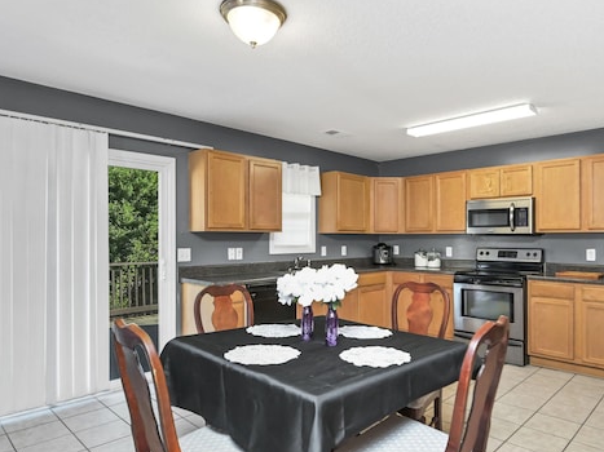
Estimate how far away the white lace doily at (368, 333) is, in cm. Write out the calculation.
Endpoints: (338, 332), (392, 332)
True span ~ 30.7 cm
Span in pixels = 392 - 338 = 54 px
Focal length ~ 430 px
Distance from the camera = focal length * true span / span in pixels = 430 * 30.7 / 54 = 244.5 cm
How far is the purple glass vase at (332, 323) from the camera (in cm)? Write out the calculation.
Endpoints: (332, 304), (332, 347)
True span ~ 21.3 cm
Span in pixels = 347 - 304 = 43 px
Distance from the camera = focal length * true span / span in pixels = 430 * 21.3 / 43 = 213.0 cm
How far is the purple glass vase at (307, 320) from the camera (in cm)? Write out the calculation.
Endpoints: (307, 305), (307, 340)
True span ~ 18.4 cm
Span in pixels = 340 - 305 = 35 px
Distance from the camera = focal length * true span / span in pixels = 430 * 18.4 / 35 = 226.1 cm
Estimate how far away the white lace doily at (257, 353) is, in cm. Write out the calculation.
Endpoints: (224, 354), (300, 354)
True span ~ 34.8 cm
Span in pixels = 300 - 224 = 76 px
Distance from the camera = focal length * true span / span in pixels = 430 * 34.8 / 76 = 196.9 cm
